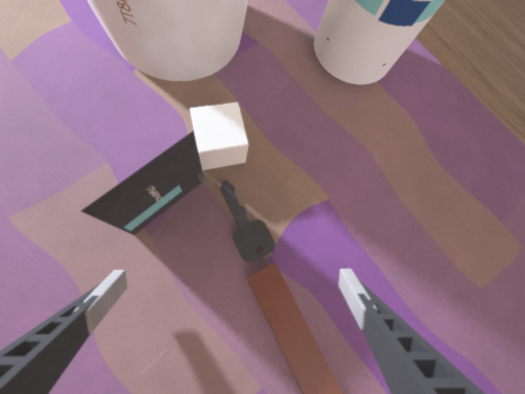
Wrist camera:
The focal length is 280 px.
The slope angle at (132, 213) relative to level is 90 degrees.
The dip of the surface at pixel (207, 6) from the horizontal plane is 87 degrees.
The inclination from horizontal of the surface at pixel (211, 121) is 0 degrees.
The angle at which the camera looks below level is 73 degrees.
